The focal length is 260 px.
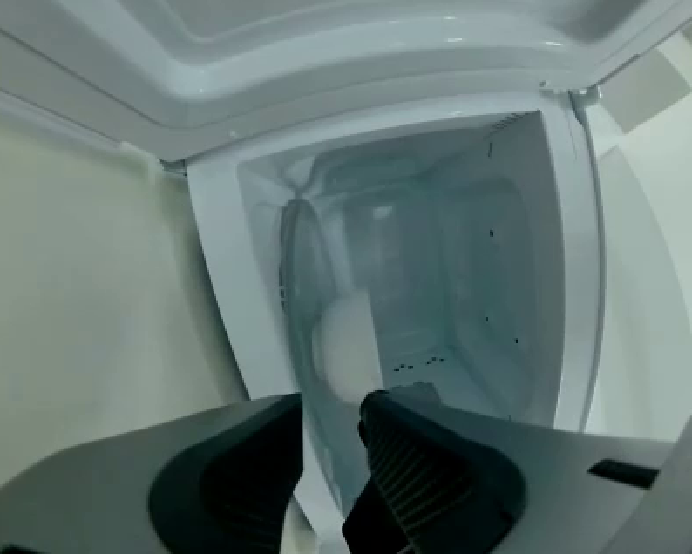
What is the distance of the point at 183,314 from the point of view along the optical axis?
0.127 m

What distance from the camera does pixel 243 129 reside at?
0.099 metres

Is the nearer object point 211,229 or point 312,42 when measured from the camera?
point 312,42

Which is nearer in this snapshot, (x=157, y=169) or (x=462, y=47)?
(x=462, y=47)

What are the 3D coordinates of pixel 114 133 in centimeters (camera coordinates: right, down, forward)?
(-9.0, -5.4, 7.2)

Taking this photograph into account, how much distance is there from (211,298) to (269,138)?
102 millimetres

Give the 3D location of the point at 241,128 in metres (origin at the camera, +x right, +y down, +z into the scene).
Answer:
(-0.045, -0.063, 0.097)

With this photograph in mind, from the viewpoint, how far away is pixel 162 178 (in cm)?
12.0

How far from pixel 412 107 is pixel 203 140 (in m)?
0.098

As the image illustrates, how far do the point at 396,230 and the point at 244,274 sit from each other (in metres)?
0.296

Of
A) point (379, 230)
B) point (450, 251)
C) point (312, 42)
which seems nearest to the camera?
point (312, 42)

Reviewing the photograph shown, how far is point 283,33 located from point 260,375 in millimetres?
157

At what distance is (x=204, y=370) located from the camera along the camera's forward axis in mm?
135

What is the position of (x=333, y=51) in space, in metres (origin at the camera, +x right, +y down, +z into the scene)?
(-0.004, -0.072, 0.068)

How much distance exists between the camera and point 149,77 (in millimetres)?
57

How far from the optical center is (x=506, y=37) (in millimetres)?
63

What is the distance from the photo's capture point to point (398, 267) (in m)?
0.401

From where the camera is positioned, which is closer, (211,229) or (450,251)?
(211,229)

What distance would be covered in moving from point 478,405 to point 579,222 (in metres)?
0.237

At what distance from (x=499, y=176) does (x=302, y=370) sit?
20.1 centimetres

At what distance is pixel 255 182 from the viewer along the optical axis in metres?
0.145

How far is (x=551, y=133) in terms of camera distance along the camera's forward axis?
0.113m

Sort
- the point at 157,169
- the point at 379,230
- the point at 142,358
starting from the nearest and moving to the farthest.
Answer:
the point at 142,358, the point at 157,169, the point at 379,230
